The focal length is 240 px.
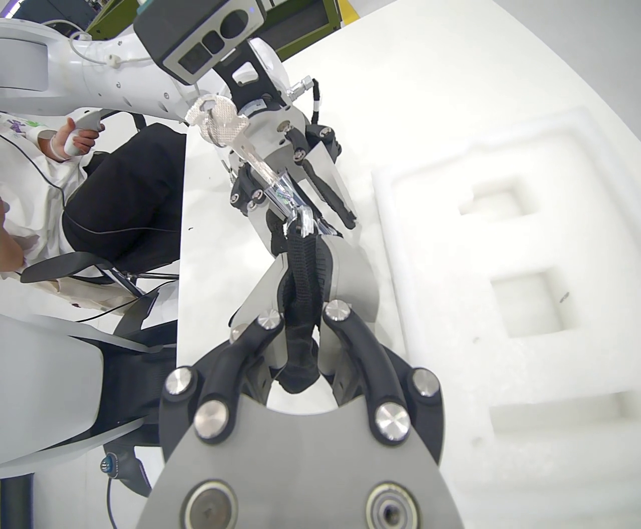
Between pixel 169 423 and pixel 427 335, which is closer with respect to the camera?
pixel 169 423

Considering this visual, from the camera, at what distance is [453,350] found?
18.6cm

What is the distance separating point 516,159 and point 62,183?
0.912 m

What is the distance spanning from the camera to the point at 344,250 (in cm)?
10.7

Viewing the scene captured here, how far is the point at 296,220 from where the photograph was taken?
11.3 centimetres

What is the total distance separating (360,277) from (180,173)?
54.8 cm

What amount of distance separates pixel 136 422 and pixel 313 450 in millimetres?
819

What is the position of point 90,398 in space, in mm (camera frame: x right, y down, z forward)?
(-374, 242, 370)

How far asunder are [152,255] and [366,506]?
73.9 centimetres

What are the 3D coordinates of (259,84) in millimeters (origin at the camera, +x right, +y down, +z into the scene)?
(-46, -148, 202)

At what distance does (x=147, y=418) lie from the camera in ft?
2.064

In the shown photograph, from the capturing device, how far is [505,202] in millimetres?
219

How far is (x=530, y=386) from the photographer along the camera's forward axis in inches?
6.42

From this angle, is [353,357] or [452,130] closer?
[353,357]

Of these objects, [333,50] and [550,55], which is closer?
[550,55]

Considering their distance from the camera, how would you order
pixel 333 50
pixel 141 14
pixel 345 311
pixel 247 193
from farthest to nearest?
1. pixel 333 50
2. pixel 247 193
3. pixel 141 14
4. pixel 345 311

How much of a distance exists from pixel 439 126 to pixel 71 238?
818mm

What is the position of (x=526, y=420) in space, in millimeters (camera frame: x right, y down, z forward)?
(157, 122, 158)

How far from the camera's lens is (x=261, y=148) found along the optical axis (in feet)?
0.615

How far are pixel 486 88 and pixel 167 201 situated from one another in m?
0.632

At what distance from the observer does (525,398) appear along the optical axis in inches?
6.38

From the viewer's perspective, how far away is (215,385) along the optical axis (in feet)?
0.205

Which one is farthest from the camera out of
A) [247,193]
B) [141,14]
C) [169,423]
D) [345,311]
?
[247,193]
